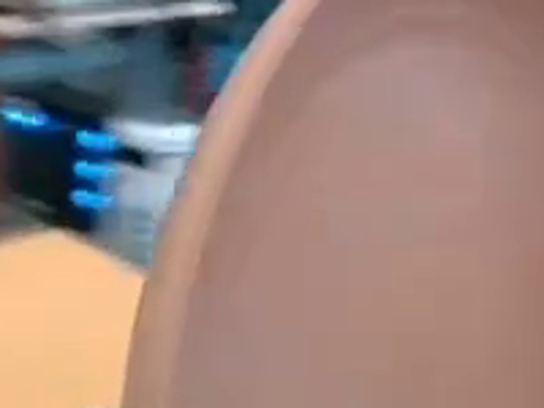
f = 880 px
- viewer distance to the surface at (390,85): 0.15 m
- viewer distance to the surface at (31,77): 3.49 m
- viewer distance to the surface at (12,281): 1.27 m
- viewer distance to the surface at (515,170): 0.16 m
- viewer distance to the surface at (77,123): 3.23 m
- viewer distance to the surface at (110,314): 1.23 m
